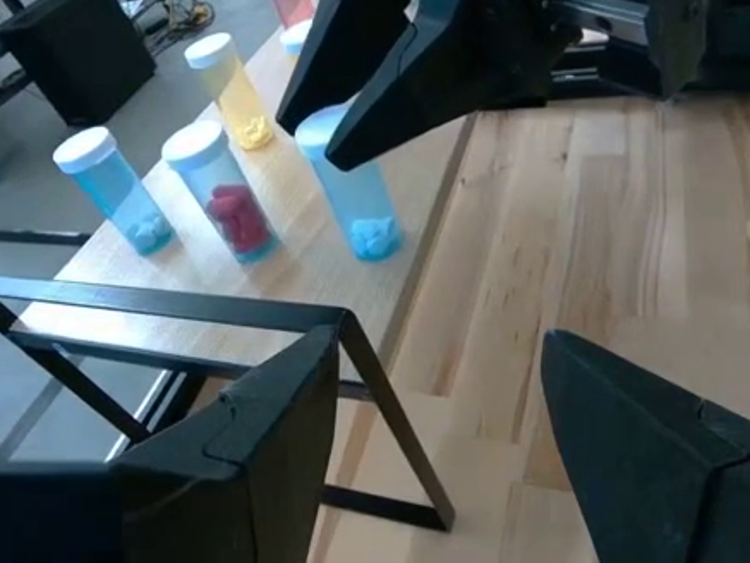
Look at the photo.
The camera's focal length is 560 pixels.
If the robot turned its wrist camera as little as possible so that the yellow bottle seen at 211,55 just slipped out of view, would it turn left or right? right
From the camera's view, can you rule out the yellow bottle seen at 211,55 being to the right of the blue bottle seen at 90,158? no
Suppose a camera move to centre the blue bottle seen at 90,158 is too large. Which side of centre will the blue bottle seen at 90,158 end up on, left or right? right
